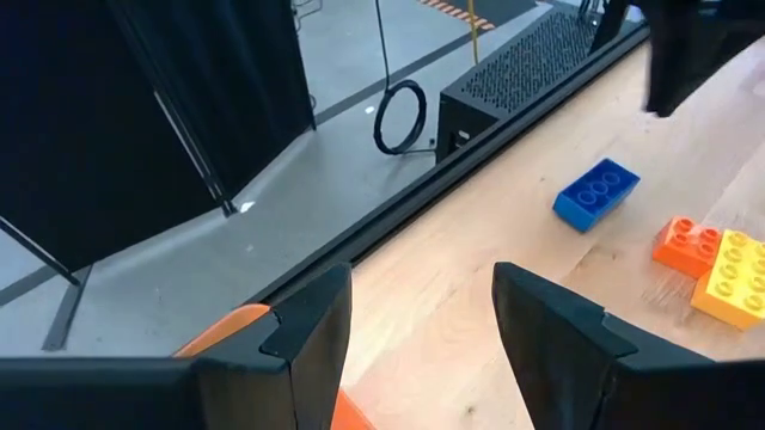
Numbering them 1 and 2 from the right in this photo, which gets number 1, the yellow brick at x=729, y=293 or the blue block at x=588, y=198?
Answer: the yellow brick
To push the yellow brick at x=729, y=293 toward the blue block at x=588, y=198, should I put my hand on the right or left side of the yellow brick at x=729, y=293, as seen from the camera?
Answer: right
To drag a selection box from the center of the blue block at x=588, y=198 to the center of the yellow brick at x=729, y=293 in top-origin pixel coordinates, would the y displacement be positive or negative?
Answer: positive
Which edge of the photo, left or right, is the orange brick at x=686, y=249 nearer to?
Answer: right
